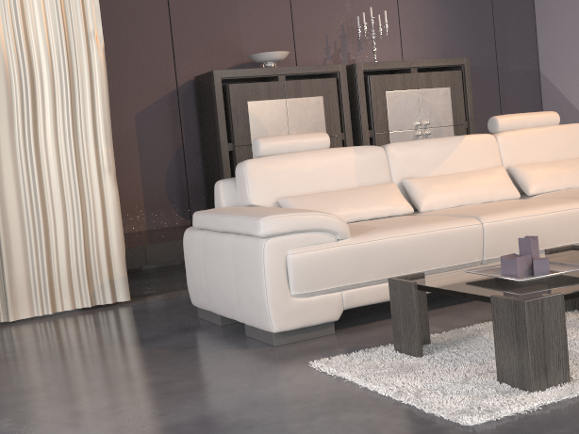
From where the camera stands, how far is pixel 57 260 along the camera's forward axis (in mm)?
4550

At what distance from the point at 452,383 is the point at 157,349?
1386mm

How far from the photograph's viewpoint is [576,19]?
7158 millimetres

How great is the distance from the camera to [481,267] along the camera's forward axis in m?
3.00

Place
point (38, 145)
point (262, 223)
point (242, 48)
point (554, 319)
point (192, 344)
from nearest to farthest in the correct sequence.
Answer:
point (554, 319) → point (262, 223) → point (192, 344) → point (38, 145) → point (242, 48)

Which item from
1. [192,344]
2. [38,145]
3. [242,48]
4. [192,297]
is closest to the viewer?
[192,344]

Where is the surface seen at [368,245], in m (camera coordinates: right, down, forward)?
(0.33, 0.12, 3.48)

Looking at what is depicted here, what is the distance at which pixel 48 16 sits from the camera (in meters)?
4.48

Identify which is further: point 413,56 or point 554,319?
point 413,56

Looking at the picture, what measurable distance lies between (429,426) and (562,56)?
5.80 metres

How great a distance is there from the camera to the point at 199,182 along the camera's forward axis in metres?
6.14

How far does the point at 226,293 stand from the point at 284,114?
257 cm

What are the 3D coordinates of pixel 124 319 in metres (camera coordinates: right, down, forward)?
(-0.85, 0.52, 4.25)

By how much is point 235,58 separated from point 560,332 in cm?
422

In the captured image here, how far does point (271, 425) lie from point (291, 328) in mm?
968

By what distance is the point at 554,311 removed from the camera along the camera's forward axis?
248cm

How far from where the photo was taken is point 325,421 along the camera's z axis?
2.40m

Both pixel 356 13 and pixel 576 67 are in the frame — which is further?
pixel 576 67

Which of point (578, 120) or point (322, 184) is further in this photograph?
point (578, 120)

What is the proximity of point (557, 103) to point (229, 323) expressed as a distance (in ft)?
15.4

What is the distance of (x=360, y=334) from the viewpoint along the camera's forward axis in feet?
11.3

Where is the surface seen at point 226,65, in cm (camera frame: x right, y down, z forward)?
(-47, -114, 621)

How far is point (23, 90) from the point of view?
444cm
